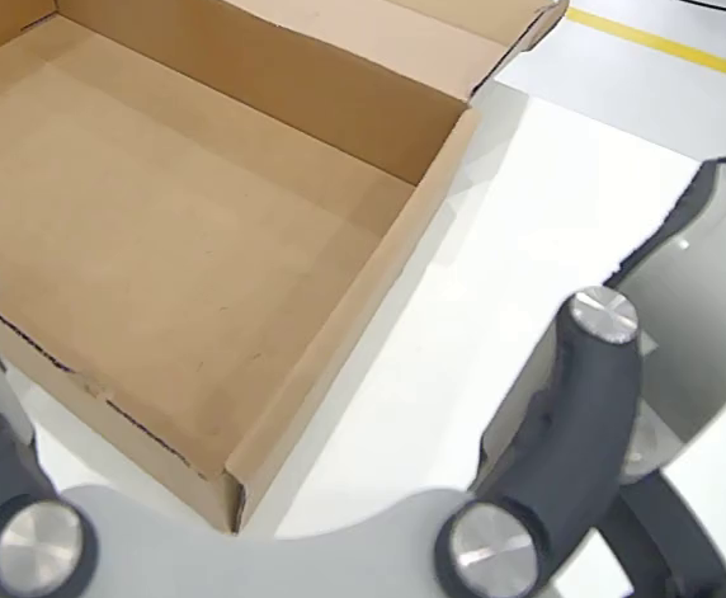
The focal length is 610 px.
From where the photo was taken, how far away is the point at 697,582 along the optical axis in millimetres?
88

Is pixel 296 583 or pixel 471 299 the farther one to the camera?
pixel 471 299

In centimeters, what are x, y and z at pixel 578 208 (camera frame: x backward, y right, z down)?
(-38.7, 13.1, -5.4)

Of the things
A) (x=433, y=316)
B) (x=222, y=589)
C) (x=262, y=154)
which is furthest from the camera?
(x=262, y=154)

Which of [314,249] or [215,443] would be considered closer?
[215,443]

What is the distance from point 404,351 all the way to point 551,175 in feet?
0.560

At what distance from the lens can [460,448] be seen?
28.8 cm

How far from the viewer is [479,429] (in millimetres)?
295

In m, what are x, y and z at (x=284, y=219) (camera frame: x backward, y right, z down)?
(-0.337, -0.046, -0.042)

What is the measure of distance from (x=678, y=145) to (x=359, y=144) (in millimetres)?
1365

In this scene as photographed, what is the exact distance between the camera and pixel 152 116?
0.363m

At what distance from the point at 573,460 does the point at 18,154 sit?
0.351 metres

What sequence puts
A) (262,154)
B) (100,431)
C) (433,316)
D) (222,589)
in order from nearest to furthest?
(222,589)
(100,431)
(433,316)
(262,154)

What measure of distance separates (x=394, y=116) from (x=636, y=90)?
1493 millimetres

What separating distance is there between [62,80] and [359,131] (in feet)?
0.671

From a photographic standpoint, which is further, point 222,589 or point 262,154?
point 262,154

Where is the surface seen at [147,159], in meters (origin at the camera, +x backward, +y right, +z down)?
(-0.343, -0.130, -0.079)

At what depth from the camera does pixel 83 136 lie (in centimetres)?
34.4

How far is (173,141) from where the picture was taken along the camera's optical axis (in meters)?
0.354

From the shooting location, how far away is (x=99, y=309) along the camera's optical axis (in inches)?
11.30

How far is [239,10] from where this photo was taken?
335 mm

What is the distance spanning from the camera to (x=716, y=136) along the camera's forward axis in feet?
4.958

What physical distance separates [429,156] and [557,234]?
0.090 m
